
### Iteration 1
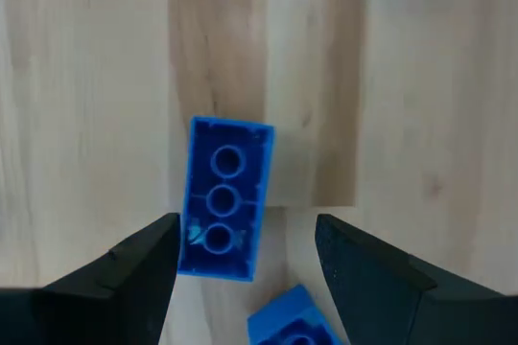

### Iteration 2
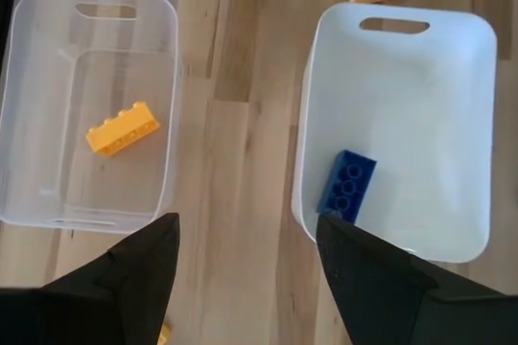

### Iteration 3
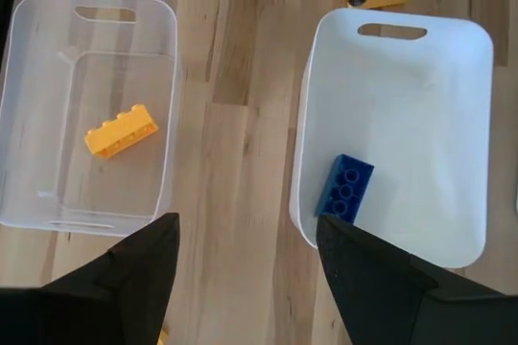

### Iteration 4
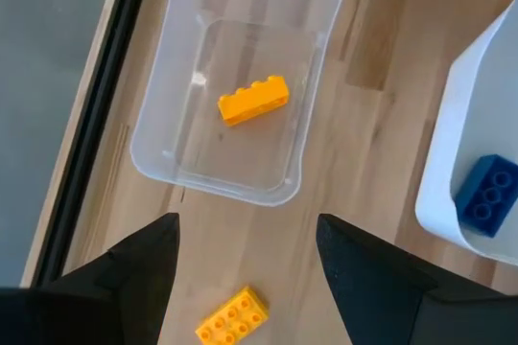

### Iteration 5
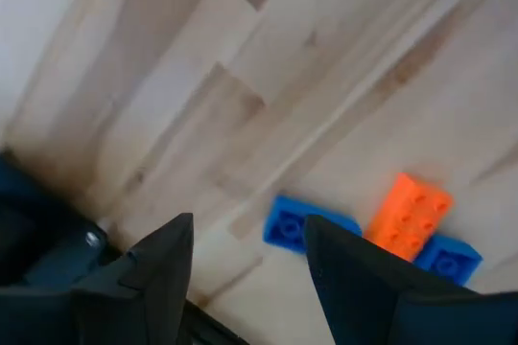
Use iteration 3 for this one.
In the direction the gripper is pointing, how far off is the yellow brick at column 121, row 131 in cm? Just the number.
19.3
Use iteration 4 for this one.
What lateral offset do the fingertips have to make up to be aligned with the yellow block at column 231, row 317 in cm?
left: 0.5
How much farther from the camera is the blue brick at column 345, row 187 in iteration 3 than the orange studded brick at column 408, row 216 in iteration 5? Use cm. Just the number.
8.2
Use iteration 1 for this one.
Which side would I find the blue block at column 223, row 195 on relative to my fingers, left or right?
left
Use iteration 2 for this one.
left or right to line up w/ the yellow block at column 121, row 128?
left
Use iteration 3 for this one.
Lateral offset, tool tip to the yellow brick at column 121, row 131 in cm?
left: 11.0
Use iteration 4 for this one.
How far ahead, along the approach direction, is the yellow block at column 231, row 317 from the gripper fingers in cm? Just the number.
13.0
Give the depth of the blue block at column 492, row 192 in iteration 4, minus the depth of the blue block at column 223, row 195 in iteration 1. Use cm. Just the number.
14.4
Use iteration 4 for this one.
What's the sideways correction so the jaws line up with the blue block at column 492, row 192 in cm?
right: 21.9
